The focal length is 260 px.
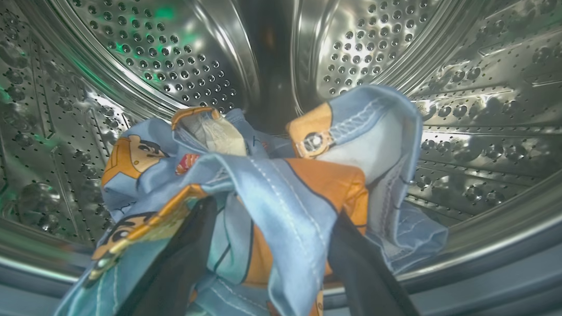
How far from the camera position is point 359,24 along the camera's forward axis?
0.296 meters

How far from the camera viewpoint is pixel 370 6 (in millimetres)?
287

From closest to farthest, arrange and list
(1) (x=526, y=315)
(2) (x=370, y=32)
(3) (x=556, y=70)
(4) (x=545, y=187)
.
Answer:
(1) (x=526, y=315)
(4) (x=545, y=187)
(3) (x=556, y=70)
(2) (x=370, y=32)

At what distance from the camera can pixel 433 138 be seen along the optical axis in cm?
28.0

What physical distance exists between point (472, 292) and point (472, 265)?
1.2cm

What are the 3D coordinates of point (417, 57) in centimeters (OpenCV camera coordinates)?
(16.7, -12.4, 31.5)

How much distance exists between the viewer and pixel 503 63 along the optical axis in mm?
243

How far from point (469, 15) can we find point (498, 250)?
0.269 m

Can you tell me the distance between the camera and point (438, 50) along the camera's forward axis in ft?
0.988

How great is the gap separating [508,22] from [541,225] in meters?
0.232

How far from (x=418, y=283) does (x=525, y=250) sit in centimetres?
4.9

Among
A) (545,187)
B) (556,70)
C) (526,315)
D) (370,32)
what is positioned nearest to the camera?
(526,315)

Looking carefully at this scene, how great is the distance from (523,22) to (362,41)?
14.9 cm

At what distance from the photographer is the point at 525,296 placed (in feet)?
0.347

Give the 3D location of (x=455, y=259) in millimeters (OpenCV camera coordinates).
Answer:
(86, 50, 128)

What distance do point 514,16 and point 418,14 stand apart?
8.9 cm

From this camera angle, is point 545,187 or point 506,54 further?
point 506,54

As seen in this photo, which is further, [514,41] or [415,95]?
[415,95]

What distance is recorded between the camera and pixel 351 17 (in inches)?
11.25

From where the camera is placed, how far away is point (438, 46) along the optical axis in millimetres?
300

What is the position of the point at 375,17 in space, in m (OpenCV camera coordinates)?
(0.109, -0.161, 0.293)

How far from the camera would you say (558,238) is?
10.8cm

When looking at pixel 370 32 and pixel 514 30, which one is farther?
pixel 370 32
